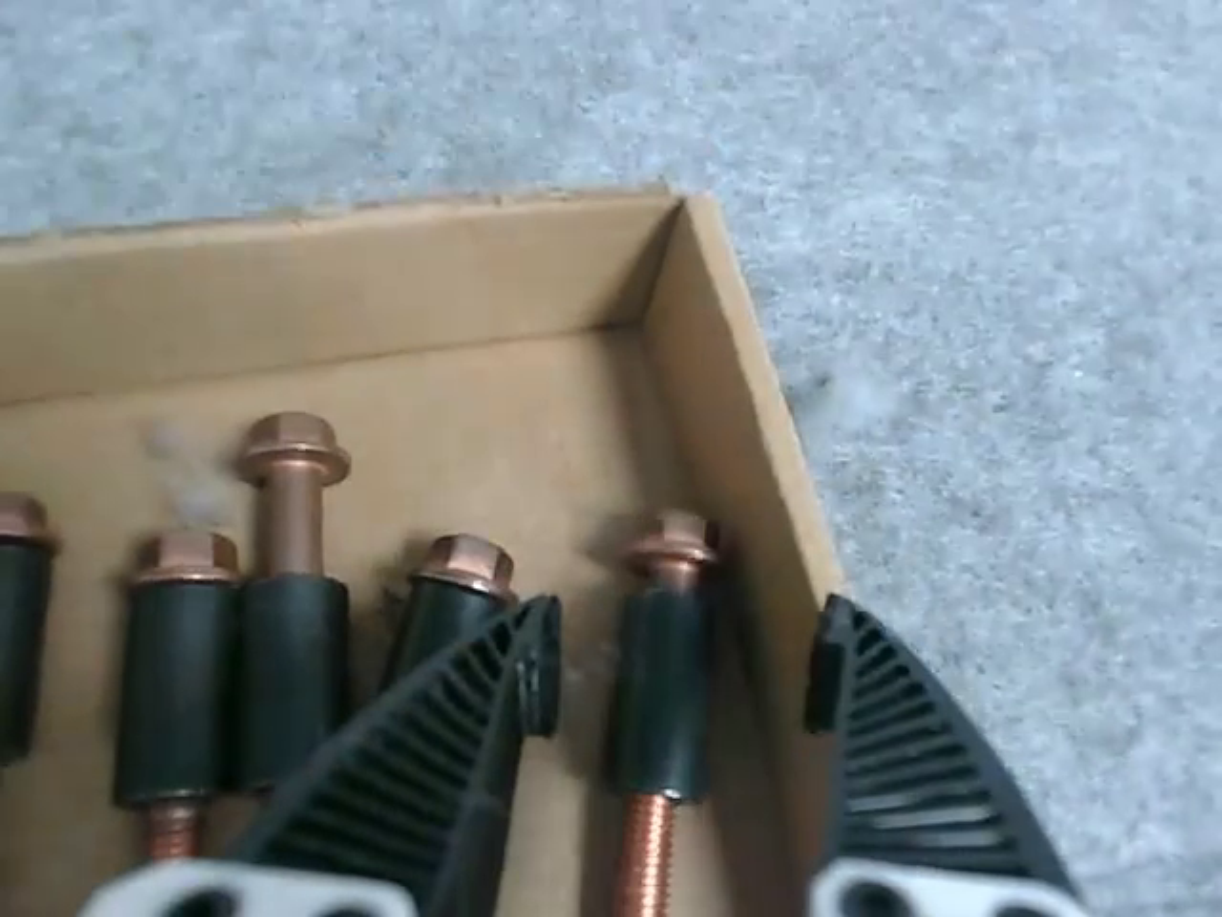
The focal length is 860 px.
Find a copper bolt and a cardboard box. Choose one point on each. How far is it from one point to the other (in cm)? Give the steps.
Copper bolt: at (291, 457), depth ~ 16.6 cm
Cardboard box: at (541, 371), depth ~ 19.5 cm
Difference in the image plane ~ 4.9 cm
Depth difference = 19.5 - 16.6 = 2.9 cm
Total distance = sqrt(difference in the image plane**2 + depth difference**2) = sqrt(4.9**2 + 2.9**2) = 5.7 cm
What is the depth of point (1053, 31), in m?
0.27
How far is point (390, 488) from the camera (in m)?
0.18
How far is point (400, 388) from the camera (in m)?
0.19
